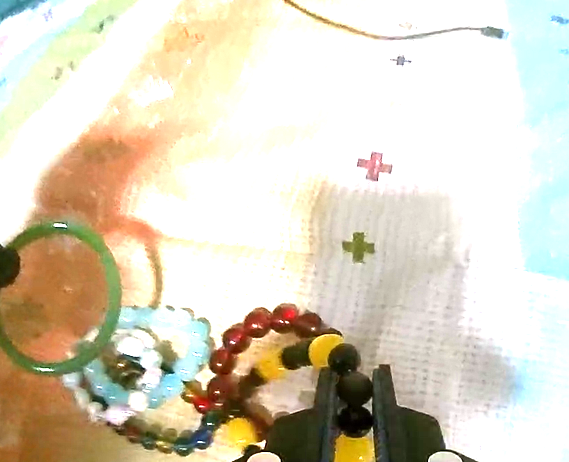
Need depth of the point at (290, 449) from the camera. Approximately 79 mm.
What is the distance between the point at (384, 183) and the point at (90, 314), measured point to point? Approximately 181 mm.
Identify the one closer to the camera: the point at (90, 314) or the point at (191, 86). The point at (90, 314).
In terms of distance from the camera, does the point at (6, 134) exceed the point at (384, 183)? Yes.
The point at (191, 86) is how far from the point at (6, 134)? Approximately 195 mm.
